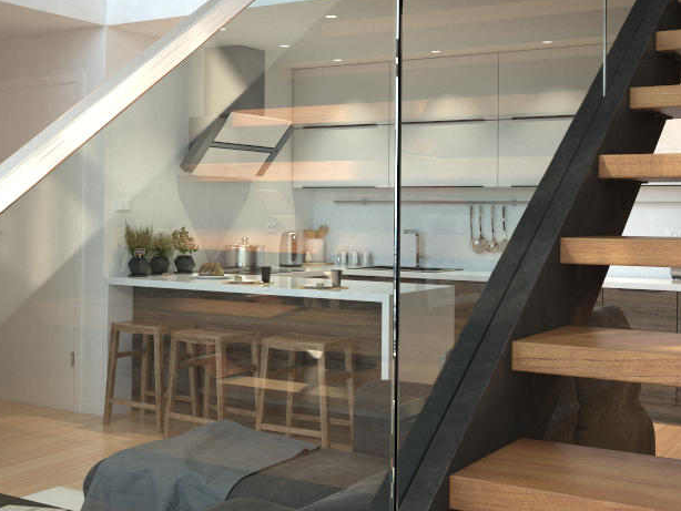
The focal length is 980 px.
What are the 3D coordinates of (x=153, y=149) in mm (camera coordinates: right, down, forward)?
(-186, -106, 972)

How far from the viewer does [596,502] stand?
139 cm

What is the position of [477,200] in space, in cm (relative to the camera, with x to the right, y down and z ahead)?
(23, -9, 168)

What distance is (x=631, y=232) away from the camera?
22.2 ft

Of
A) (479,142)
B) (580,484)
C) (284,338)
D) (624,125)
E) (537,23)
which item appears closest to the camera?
(284,338)

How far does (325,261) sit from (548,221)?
32.2 inches

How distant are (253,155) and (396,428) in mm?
526

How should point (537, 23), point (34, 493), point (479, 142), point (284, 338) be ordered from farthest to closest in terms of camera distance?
point (537, 23)
point (479, 142)
point (284, 338)
point (34, 493)

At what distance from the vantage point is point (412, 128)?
1460 millimetres

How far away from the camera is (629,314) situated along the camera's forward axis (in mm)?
6200

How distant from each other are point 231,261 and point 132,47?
538 centimetres

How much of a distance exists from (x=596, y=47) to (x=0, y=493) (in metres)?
1.80

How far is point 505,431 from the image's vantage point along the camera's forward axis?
5.55 feet

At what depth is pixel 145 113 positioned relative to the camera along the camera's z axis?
3.15ft

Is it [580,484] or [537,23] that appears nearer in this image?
[580,484]

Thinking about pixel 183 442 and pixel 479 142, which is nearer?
pixel 183 442

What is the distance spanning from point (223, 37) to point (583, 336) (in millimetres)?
1000

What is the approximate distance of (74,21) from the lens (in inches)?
229

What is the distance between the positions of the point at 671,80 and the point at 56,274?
2.23 metres

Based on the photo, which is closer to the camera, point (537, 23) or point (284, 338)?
point (284, 338)

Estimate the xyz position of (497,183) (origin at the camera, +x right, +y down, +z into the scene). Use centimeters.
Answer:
(28, -13, 175)

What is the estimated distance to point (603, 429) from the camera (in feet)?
8.90

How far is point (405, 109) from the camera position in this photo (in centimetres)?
144
